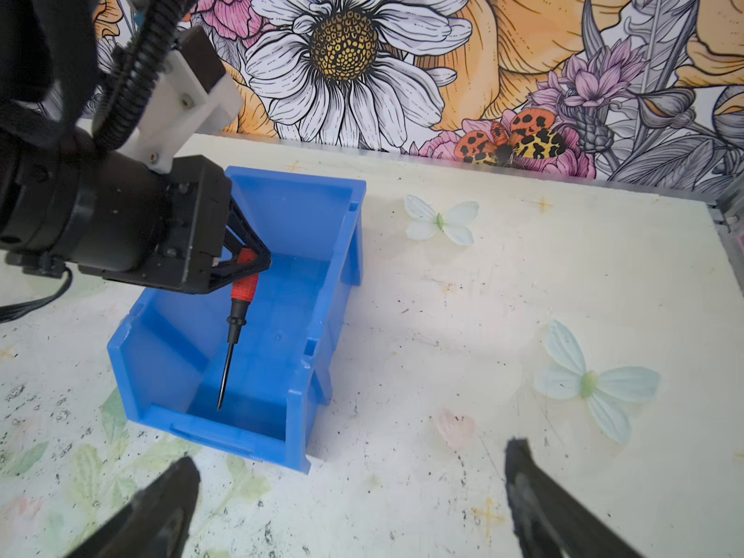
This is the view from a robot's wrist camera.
What's the approach-axis offset to the blue bin @ (300,212) from the fingertips?
A: 17.5 inches
B: 7.1 inches
C: 11.1 inches
D: 27.6 inches
Answer: C
I'm the arm. In my wrist camera, how far is the blue bin @ (300,212) above or below where I'm pointing in inches?
Answer: 0.3 inches up
Ignoring left-right and up-down, how far ahead of the fingers along the approach axis is the screwdriver @ (238,309)?
A: 1.3 inches
B: 5.9 inches
C: 2.7 inches
D: 0.6 inches
Answer: B
Estimate how far the screwdriver @ (238,309) sits to the left or right of the gripper tips.
A: 3.3 inches to the left
B: 3.3 inches to the right
Answer: A
